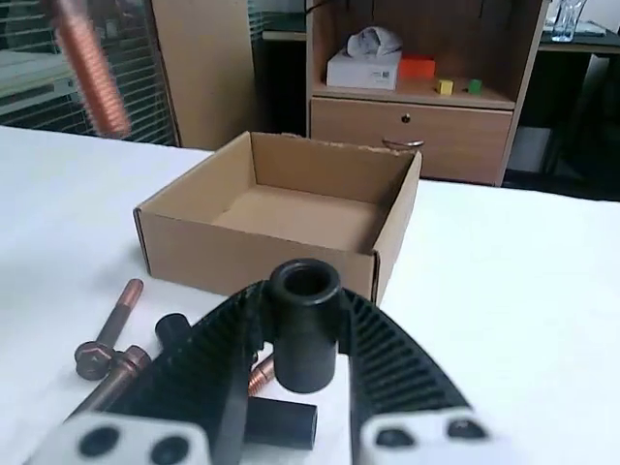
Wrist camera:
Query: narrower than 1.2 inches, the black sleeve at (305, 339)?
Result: Yep.
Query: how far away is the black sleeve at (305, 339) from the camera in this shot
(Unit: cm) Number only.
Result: 12.1
